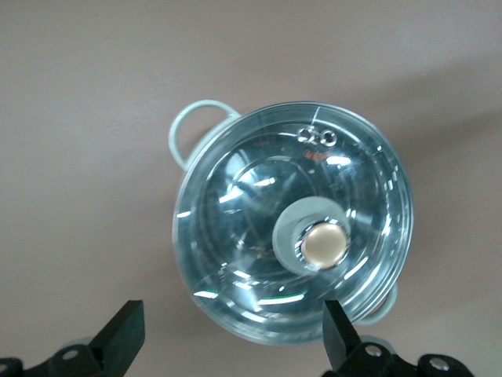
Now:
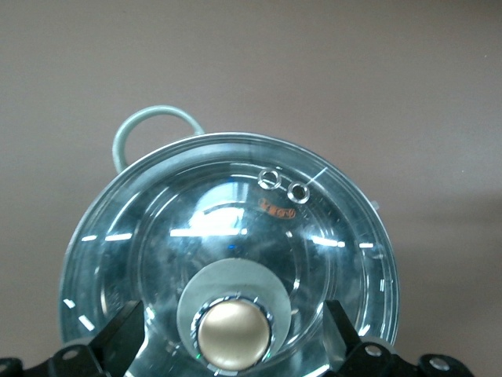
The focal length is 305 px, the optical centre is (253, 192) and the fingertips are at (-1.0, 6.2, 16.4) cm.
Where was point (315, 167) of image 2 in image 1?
[333, 115]
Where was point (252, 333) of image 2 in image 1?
[337, 239]
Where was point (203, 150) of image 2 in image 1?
[245, 127]
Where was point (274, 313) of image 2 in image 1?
[341, 225]
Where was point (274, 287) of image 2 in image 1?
[333, 208]
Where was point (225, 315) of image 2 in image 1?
[317, 234]
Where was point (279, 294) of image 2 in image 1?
[338, 211]
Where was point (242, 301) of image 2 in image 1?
[323, 222]
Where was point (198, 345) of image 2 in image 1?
[304, 259]
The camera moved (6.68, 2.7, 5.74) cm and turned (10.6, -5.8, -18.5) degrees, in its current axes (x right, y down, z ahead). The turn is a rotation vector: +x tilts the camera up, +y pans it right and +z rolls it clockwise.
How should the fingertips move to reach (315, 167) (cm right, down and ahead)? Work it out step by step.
Match in image 1: (333, 115)
Lens distortion: small
Without the rotation = (333, 115) rotated by (-10.6, 5.8, 18.5) degrees = (376, 205)
Shift in x = 376 - 315 = 61 px
Pixels from centre = 376 - 253 = 123 px
Depth = (focal length * move right - pixels from centre * move ahead) / shift = (305 * 6.68 - 123 * 5.74) / 61 = (2037.4 - 706.02) / 61 = 1331.38 / 61 = 21.8 cm
Right of the camera = (x - centre x) * depth / focal length = (315 - 253) * 21.8 / 305 = 4.4 cm
Down from the camera = (y - centre y) * depth / focal length = (167 - 192) * 21.8 / 305 = -1.8 cm
Offset = (right, down, depth) - fingertips = (4.4, -1.8, 21.8) - (-1.0, 6.2, 16.4) = (5.4, -8.0, 5.4) cm
Between the fingers? no
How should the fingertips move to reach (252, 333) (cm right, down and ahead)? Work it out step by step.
Match in image 1: (337, 239)
Lens distortion: small
Without the rotation = (337, 239) rotated by (-10.6, 5.8, 18.5) degrees = (346, 333)
Shift in x = 346 - 252 = 94 px
Pixels from centre = 346 - 253 = 93 px
Depth = (focal length * move right - pixels from centre * move ahead) / shift = (305 * 6.68 - 93 * 5.74) / 94 = (2037.4 - 533.82) / 94 = 1503.58 / 94 = 16.0 cm
Right of the camera = (x - centre x) * depth / focal length = (252 - 253) * 16.0 / 305 = -0.1 cm
Down from the camera = (y - centre y) * depth / focal length = (333 - 192) * 16.0 / 305 = 7.4 cm
Offset = (right, down, depth) - fingertips = (-0.1, 7.4, 16.0) - (-1.0, 6.2, 16.4) = (0.9, 1.2, -0.4) cm
Between the fingers? maybe
